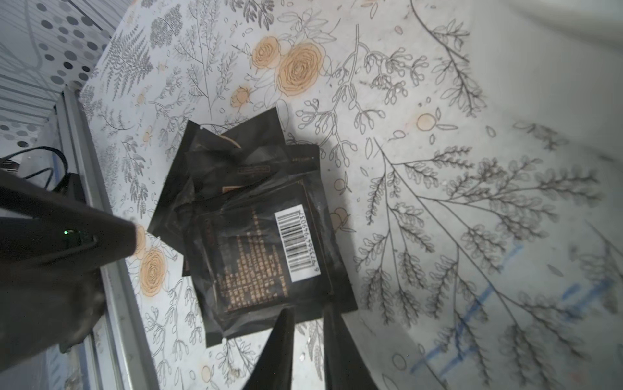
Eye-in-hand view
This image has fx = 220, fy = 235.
How broad is the white barcode @ (303, 268) in cm?
1.6
